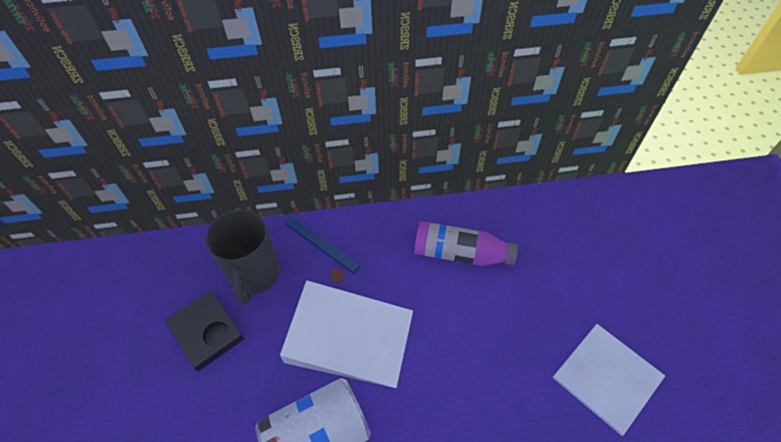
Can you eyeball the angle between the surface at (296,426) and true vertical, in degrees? 86
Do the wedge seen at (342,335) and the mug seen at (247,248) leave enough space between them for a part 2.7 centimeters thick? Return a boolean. True
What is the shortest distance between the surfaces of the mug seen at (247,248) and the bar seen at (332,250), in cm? 4.9
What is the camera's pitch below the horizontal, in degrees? 56
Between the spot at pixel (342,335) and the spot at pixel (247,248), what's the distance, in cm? 19.7
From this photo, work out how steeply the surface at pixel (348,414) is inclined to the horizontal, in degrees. 19
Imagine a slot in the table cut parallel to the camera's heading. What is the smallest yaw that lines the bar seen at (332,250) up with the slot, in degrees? 50
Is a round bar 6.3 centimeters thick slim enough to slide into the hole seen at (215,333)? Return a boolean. False
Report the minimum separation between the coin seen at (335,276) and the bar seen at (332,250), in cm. 0.6
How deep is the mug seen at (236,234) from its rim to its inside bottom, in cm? 9.8
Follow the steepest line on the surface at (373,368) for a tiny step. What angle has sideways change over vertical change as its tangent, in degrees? 79
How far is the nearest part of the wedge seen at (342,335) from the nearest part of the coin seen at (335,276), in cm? 1.9
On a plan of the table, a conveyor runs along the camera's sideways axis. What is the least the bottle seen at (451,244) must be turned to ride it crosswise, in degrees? 77
